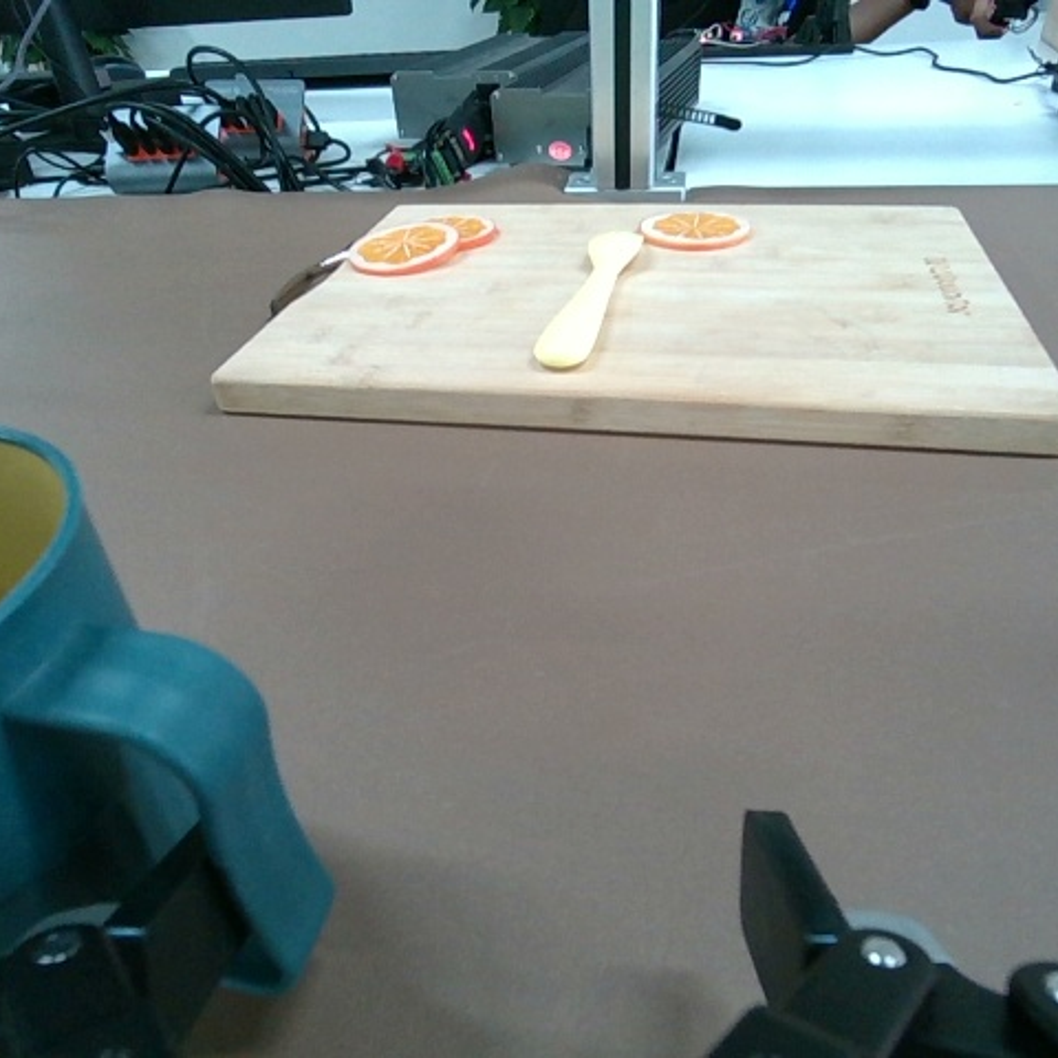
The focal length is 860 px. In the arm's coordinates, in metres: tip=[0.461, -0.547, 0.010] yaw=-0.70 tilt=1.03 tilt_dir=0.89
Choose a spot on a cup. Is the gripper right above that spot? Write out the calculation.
Cup: at (38, 743)
Going straight down, the gripper lands at: (505, 912)
Error right in the image ≈ -0.057 m
Error up in the image ≈ -0.018 m (as if seen from straight overhead; perspective puts the point's pixel above the landing spot)
Image right, in the arm's axes = (cos(yaw), sin(yaw)) = (cos(-0.70), sin(-0.70)) = (0.765, -0.644)
Image up, in the arm's axes = (-sin(yaw), cos(yaw)) = (0.644, 0.765)
Move = error right · image right + error up · image up = -0.057 · (0.765, -0.644) + (-0.018) · (0.644, 0.765) = (-0.055, 0.023) m
Goal = tip + move = (0.461, -0.547) + (-0.055, 0.023) = (0.406, -0.524) m
Length of the move = √((-0.055)² + 0.023²) = 0.060 m
Lined up (within 0.02 m)? 0.060 ≥ 0.02, so no
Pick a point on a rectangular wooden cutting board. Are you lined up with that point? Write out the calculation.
Rectangular wooden cutting board: at (860, 325)
Going straight down, the gripper lands at: (505, 912)
Error right in the image ≈ 0.142 m
Error up in the image ≈ 0.241 m
Image right, in the arm's axes = (cos(yaw), sin(yaw)) = (cos(-0.70), sin(-0.70)) = (0.765, -0.644)
Image up, in the arm's axes = (-sin(yaw), cos(yaw)) = (0.644, 0.765)
Move = error right · image right + error up · image up = 0.142 · (0.765, -0.644) + 0.241 · (0.644, 0.765) = (0.264, 0.093) m
Goal = tip + move = (0.461, -0.547) + (0.264, 0.093) = (0.725, -0.454) m
Length of the move = √(0.264² + 0.093²) = 0.280 m
Lined up (within 0.02 m)? 0.280 ≥ 0.02, so no
